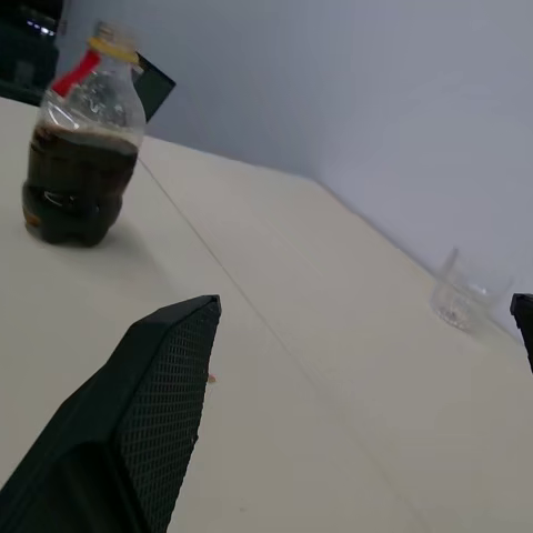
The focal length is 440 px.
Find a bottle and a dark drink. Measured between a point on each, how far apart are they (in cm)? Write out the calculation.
Bottle: pixel (88, 133), depth ≈ 27.6 cm
Dark drink: pixel (80, 172), depth ≈ 28.9 cm
Gap in the image plane ≈ 2.5 cm
Depth gap = 28.9 - 27.6 = 1.3 cm
Distance = √(gap in the image plane² + depth gap²) = √(2.5² + 1.3²) = 2.8 cm
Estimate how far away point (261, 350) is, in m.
0.310
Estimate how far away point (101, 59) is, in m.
0.269
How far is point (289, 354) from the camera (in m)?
0.320
